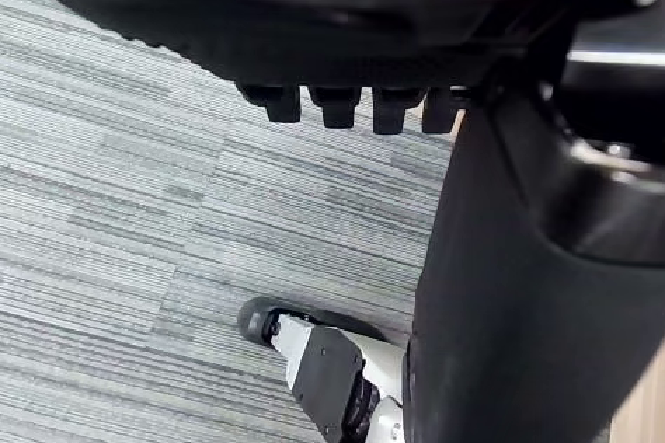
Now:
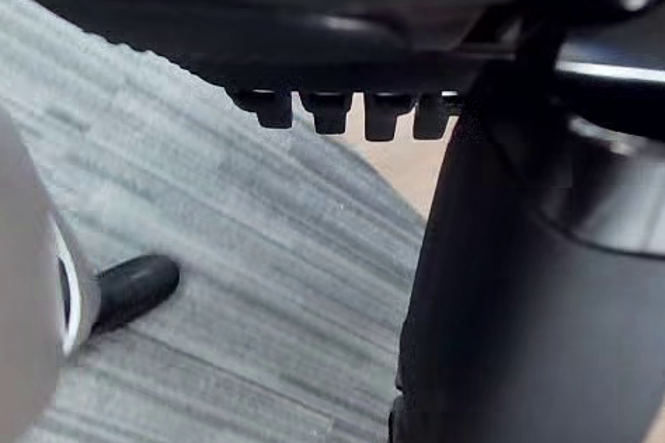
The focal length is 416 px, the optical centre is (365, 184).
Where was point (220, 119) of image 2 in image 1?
[317, 151]
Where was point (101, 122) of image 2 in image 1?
[213, 187]
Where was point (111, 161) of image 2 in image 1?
[230, 221]
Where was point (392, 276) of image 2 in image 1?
hidden
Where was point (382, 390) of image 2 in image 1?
hidden
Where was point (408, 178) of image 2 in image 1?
hidden
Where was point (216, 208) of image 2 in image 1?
[335, 241]
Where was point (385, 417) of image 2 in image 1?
hidden
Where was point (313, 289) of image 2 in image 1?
hidden
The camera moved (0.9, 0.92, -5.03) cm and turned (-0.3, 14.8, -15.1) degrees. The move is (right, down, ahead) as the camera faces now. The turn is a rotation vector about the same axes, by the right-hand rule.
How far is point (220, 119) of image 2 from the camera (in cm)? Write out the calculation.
In image 1: (317, 151)
Lens distortion: small
With the camera's turn undone = (317, 151) rotated by (0.3, -14.8, 15.1) degrees = (215, 120)
Parallax in x = 215 − 220 = -5 px, too small to triangulate
Depth ≈ 59.4 cm
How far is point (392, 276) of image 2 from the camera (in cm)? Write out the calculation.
In image 1: hidden, so can't triangulate
Depth ≈ 67.1 cm
